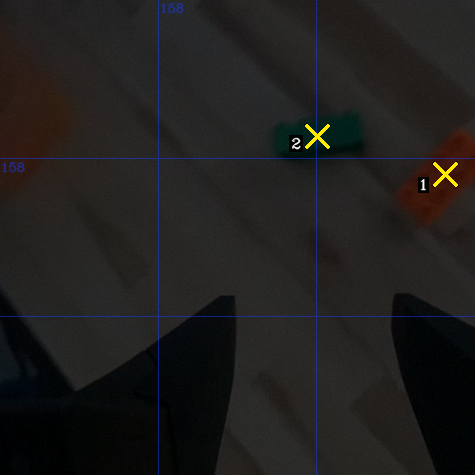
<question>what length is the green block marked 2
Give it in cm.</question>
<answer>Estimated 6.6 centimetres.</answer>
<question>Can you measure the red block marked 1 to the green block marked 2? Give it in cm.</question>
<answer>Roughly 9.2 centimetres in a straight line.</answer>
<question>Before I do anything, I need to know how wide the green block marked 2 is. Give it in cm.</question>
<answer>Somewhere near 2.8 centimetres.</answer>
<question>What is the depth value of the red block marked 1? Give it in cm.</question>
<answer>Looks like 29.0 centimetres.</answer>
